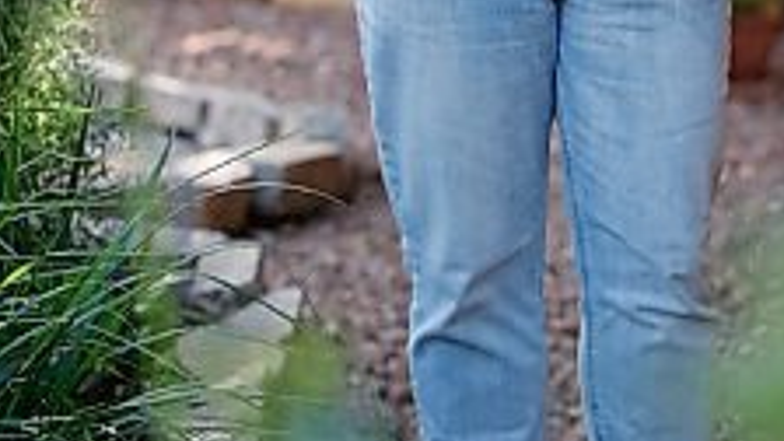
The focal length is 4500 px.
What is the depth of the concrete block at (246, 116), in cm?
751.6
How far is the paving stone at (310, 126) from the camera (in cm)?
745.8
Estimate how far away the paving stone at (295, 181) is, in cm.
685.3
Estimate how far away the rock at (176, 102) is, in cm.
758.5
